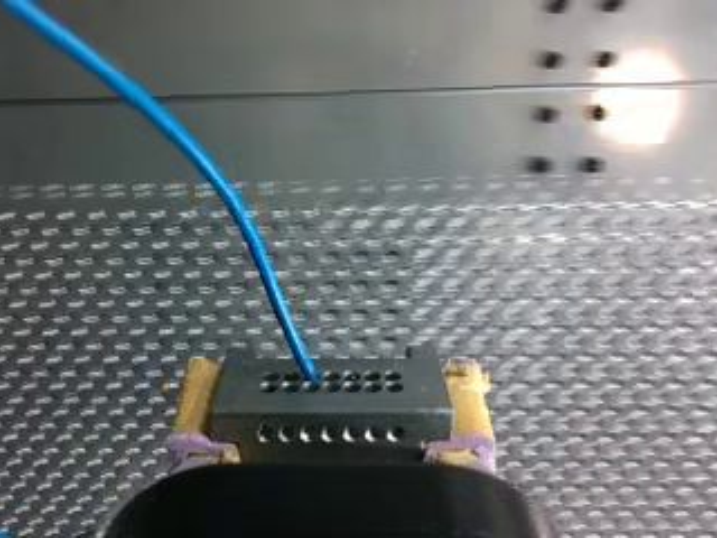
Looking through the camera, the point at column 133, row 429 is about 47.0 cm away.
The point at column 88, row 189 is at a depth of 42.3 cm.
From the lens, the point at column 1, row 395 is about 46.4 cm away.
